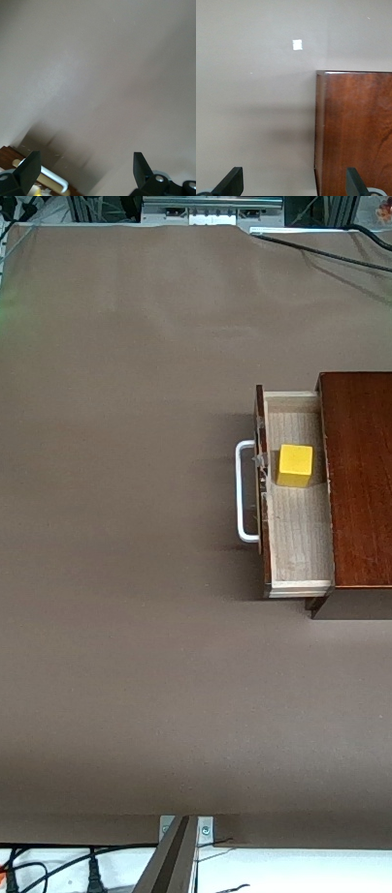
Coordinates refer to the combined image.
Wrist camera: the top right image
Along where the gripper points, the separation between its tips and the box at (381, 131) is 8 inches.
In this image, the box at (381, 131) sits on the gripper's right.
